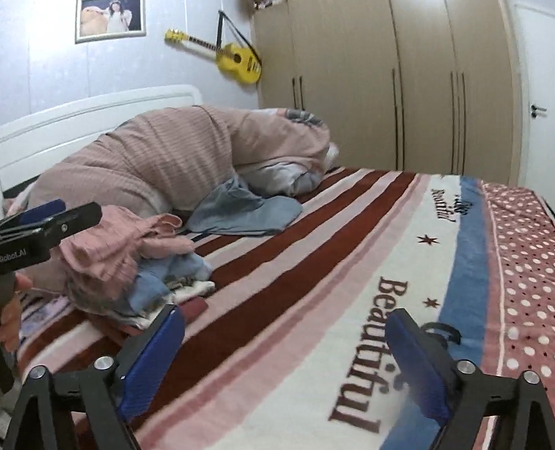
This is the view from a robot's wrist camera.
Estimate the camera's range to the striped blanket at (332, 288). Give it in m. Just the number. 0.44
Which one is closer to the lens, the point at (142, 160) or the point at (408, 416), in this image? point at (408, 416)
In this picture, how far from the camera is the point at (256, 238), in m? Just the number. 0.68
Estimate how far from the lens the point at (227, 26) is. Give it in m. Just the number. 1.82
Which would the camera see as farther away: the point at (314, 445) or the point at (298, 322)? point at (298, 322)
